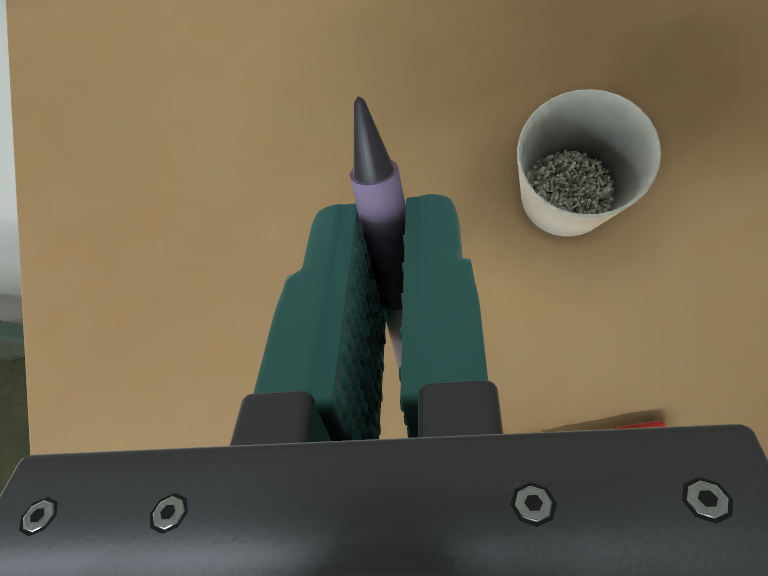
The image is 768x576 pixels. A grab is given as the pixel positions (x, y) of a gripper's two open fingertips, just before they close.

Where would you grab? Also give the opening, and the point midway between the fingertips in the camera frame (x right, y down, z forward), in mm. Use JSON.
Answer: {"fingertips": [[495, 162], [643, 224]], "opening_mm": 84, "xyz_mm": [99, -52, 291]}

